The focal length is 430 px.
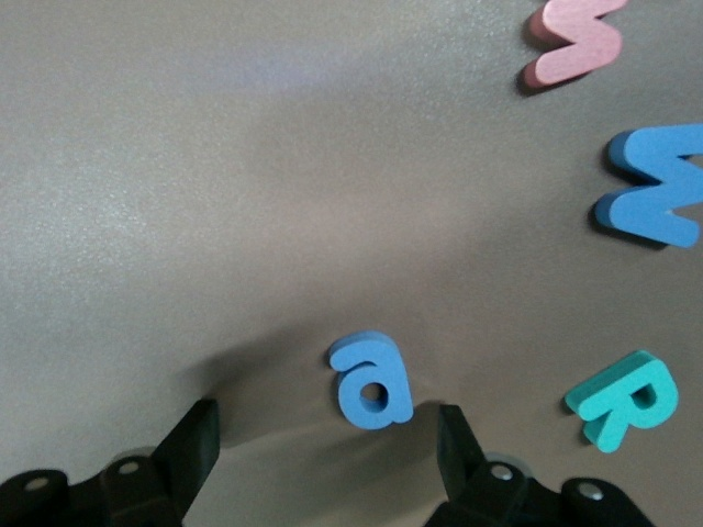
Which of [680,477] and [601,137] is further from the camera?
[680,477]

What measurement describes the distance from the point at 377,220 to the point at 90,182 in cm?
8.8

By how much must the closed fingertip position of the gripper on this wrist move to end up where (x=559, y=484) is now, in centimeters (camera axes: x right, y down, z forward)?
(9.0, 2.2, 0.1)

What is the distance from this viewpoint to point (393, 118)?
0.13 m

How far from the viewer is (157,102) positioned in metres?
0.12

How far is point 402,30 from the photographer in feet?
0.40

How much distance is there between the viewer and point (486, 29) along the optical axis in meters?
0.12

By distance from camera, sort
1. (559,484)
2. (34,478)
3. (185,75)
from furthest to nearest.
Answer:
1. (559,484)
2. (185,75)
3. (34,478)

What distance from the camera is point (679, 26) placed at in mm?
126

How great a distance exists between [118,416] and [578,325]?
0.536 feet

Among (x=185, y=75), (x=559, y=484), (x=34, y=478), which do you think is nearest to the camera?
(x=34, y=478)

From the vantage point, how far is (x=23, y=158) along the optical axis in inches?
4.89

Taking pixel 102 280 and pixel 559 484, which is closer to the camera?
pixel 102 280

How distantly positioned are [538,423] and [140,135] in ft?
0.55

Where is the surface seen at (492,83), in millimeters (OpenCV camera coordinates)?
(41, -55, 127)

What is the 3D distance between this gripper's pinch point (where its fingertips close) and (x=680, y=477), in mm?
141

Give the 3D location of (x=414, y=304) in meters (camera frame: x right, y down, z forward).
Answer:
(0.020, 0.012, 0.143)

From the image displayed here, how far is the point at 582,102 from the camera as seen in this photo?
0.427 feet

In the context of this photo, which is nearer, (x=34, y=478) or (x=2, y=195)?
(x=34, y=478)

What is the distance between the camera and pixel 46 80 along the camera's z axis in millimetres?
120

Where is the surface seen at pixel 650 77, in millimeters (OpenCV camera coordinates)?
(91, -59, 129)

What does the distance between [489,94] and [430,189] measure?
0.108 ft

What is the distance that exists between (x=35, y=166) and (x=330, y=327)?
0.333ft

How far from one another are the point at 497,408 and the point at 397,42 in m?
0.13

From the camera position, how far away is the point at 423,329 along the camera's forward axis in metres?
0.14

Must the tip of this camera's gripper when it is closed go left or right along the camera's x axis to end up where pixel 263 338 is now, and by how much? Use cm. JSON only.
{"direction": "left", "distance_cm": 2.0}

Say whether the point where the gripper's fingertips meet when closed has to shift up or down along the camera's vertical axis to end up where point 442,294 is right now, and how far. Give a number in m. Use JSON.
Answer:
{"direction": "up", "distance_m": 0.053}
